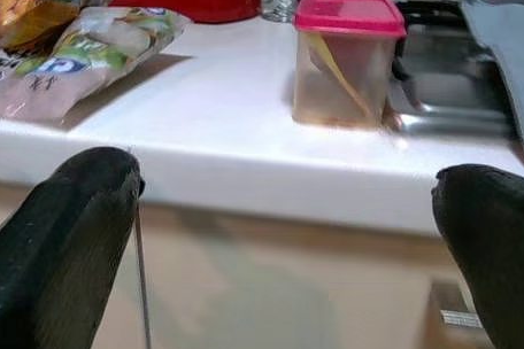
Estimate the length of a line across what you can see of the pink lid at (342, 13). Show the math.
Actual span ≈ 6.2 cm
Opposite edges: (297, 10), (402, 17)
Apparent span = √((402 − 297)² + (17 − 10)²) = 105 px
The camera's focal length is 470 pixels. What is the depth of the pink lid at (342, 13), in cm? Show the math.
Distance = focal length × actual span ÷ apparent span = 470 × 6.2 ÷ 105 = 27.8 cm
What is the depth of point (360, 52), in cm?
26.7
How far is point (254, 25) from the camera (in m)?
0.593
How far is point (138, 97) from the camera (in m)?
0.323
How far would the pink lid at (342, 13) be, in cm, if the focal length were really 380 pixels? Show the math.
Distance = focal length × actual span ÷ apparent span = 380 × 6.2 ÷ 105 = 22.4 cm
